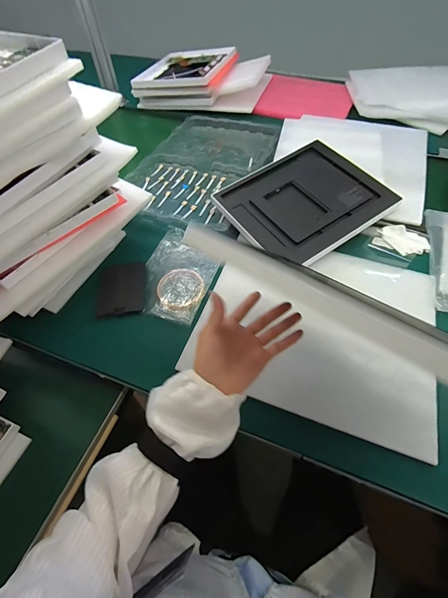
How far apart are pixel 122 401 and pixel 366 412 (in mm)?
393

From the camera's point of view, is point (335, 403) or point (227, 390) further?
point (335, 403)

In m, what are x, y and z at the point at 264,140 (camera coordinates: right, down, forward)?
(0.115, -0.452, 0.877)

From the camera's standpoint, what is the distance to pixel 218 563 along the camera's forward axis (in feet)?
1.340

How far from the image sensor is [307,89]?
1.045 metres

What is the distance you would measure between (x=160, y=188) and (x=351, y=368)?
59.3 centimetres

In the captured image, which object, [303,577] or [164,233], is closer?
[303,577]

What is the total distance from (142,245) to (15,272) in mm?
250

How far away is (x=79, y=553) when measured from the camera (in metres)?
0.272

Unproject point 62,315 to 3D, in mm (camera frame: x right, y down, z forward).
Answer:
(-297, 30, 567)

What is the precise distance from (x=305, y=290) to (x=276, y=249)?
98 millimetres

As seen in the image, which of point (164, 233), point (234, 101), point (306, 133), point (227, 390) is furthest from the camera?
point (234, 101)

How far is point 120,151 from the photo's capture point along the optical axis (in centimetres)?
50.3

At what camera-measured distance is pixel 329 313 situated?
1.737 feet

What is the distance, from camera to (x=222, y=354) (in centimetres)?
35.5

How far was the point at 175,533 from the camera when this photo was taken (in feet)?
1.729

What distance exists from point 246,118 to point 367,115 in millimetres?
352

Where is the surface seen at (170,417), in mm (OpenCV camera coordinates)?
(-56, 123, 320)

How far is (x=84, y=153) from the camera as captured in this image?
49.2 cm

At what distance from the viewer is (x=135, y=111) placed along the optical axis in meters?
1.037

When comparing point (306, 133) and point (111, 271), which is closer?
point (111, 271)

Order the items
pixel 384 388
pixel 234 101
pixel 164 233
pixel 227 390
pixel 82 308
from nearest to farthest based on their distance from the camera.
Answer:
pixel 227 390 < pixel 384 388 < pixel 82 308 < pixel 164 233 < pixel 234 101

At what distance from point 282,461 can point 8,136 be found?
747 millimetres
